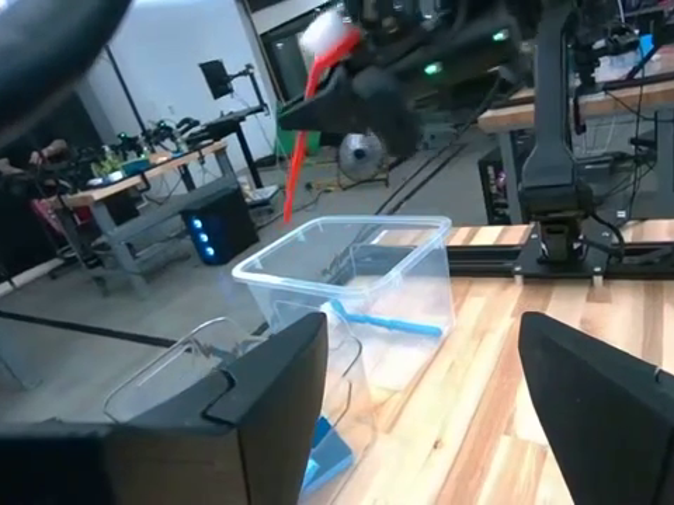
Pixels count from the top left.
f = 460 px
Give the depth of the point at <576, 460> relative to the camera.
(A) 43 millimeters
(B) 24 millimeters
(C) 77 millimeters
C
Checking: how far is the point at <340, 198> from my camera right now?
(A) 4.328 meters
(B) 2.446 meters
A
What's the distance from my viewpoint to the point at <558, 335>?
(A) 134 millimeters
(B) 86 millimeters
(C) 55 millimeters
B
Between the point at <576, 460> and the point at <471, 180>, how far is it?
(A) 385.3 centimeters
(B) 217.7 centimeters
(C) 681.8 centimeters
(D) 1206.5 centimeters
A
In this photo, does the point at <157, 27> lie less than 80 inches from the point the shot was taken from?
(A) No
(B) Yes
A
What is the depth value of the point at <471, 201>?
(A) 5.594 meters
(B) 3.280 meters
B
